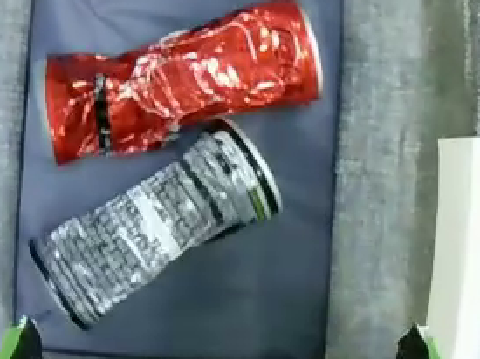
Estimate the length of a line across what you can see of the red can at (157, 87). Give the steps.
Real size ≈ 12.3 cm
Edges: (49, 117), (317, 45)
Size in the image = √((317 - 49)² + (117 - 45)²) = 278 px
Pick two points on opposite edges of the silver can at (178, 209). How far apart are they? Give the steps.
Real size ≈ 10.8 cm
Edges: (49, 289), (262, 159)
Size in the image = √((262 - 49)² + (289 - 159)²) = 250 px
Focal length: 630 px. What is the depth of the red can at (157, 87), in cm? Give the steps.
Depth = focal length × real size / size in the image = 630 × 12.3 / 278 = 27.9 cm
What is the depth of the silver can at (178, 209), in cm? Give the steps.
Depth = focal length × real size / size in the image = 630 × 10.8 / 250 = 27.2 cm
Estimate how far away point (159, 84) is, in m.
0.274
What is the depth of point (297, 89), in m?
0.276
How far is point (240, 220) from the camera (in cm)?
27.5
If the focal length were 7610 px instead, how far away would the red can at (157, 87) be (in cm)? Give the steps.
Depth = focal length × real size / size in the image = 7610 × 12.3 / 278 = 336.7 cm
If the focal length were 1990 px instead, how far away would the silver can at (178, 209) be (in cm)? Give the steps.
Depth = focal length × real size / size in the image = 1990 × 10.8 / 250 = 86.0 cm
